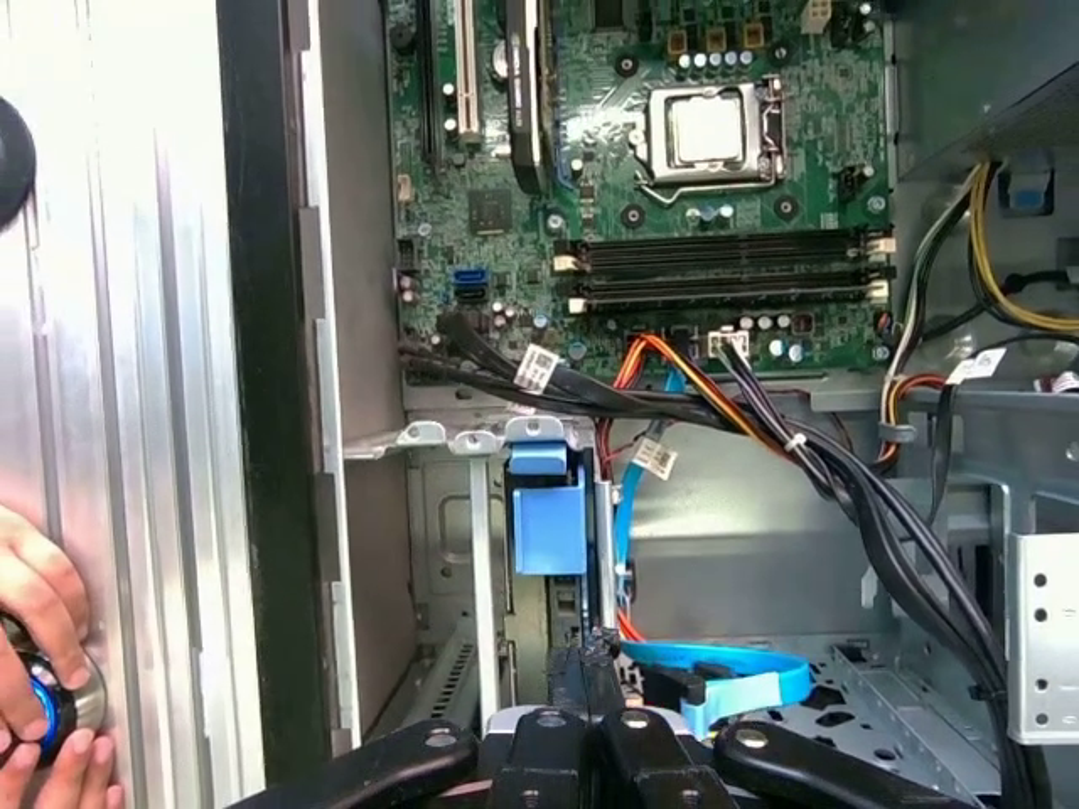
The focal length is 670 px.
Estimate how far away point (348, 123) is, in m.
0.28
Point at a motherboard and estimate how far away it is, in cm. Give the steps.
Location: (619, 169)
Opposite edges: (395, 189), (889, 189)
Size in pixels = 889 - 395 = 494 px
Actual size: about 24.5 cm
Depth = focal length * actual size / size in pixels = 670 * 24.5 / 494 = 33.2 cm
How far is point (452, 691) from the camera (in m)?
0.29
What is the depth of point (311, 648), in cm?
18.9
